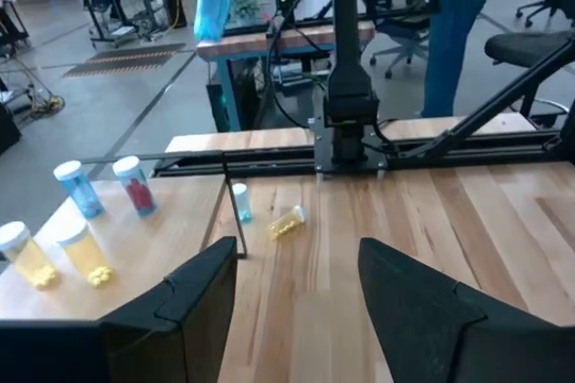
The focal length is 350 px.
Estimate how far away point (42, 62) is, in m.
4.793
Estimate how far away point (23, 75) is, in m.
4.124
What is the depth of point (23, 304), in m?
0.295
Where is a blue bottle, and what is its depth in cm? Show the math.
Position in the image: (68, 173)
Edge pixels: (64, 162), (92, 217)
Span in pixels = √((92 - 64)² + (217 - 162)²) = 62 px
Physical span ≈ 6.5 cm
Depth = focal length · physical span / span in pixels = 350 · 6.5 / 62 = 36.7 cm
